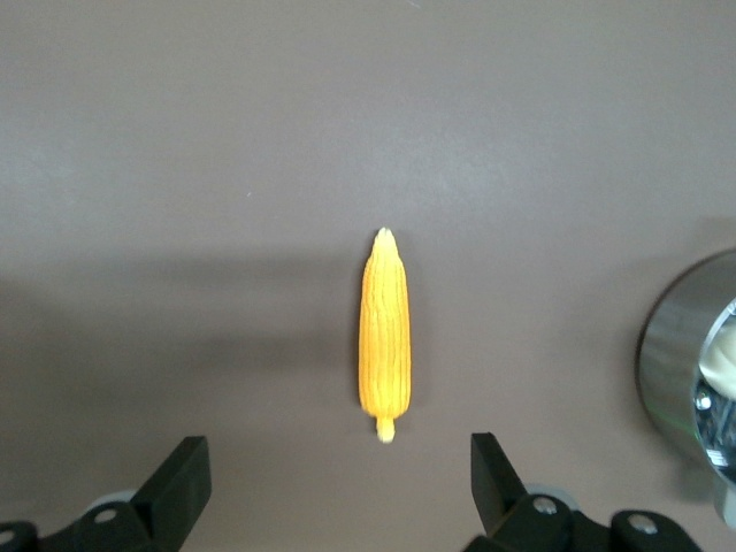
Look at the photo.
Quick one: fingertip distance to the corn at [384, 347]?
A. 53.9 centimetres
B. 24.6 centimetres
B
